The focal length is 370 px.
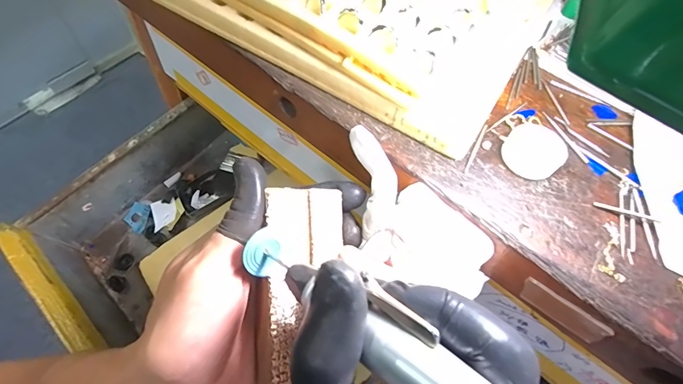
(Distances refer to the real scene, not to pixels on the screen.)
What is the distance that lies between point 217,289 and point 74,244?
374mm

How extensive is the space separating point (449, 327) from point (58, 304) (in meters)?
0.372

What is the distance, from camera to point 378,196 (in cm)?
21.2

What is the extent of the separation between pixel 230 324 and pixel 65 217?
34.9 cm

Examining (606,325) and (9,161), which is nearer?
(606,325)

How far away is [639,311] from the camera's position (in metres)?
0.179

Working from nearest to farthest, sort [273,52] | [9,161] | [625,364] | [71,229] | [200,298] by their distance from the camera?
[200,298] < [625,364] < [273,52] < [71,229] < [9,161]

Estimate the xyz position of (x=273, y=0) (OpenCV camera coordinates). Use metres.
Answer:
(-0.042, -0.119, 0.229)

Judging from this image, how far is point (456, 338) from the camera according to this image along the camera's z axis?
120 mm

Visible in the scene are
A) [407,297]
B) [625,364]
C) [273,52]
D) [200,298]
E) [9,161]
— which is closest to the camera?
[407,297]

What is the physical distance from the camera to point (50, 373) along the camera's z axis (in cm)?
21.8

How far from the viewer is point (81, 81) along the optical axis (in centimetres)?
136.5

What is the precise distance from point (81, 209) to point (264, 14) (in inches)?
13.45

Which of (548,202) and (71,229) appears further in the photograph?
(71,229)

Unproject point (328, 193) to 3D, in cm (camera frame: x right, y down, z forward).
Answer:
(-0.8, 0.1, 21.6)

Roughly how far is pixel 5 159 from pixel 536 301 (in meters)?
1.559

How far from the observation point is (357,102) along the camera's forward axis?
0.231 m

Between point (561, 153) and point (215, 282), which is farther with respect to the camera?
point (561, 153)

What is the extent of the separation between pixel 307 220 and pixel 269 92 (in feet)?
0.353

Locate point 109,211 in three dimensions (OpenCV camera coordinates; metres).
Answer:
(-0.287, 0.025, 0.457)

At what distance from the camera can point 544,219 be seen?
20.1 centimetres

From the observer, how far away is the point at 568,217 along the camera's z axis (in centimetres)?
20.3

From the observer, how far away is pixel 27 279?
349 millimetres
